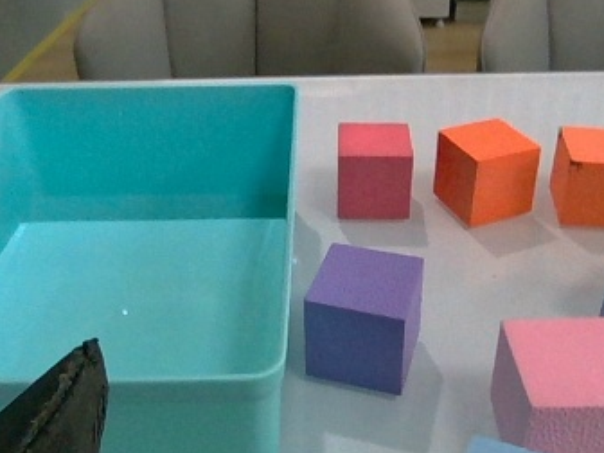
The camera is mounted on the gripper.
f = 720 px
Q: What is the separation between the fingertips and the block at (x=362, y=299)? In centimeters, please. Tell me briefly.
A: It measures 30.4 centimetres.
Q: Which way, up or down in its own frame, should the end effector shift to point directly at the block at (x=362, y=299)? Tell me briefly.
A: Go down.
